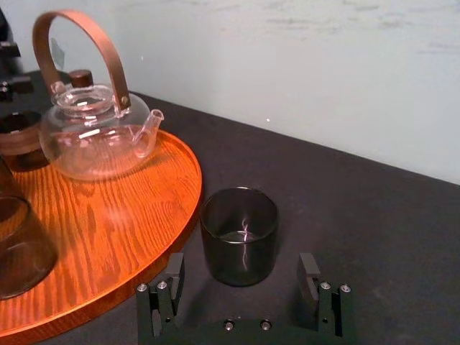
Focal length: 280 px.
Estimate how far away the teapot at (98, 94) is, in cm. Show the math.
Physical size ≈ 17.2 cm
Opposite edges: (94, 22), (104, 178)
Size in pixels = √((104 - 94)² + (178 - 22)²) = 156 px
Depth = focal length × physical size / size in pixels = 280 × 17.2 / 156 = 30.9 cm
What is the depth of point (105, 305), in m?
0.22
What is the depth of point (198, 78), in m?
0.51
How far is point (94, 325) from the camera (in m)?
0.22
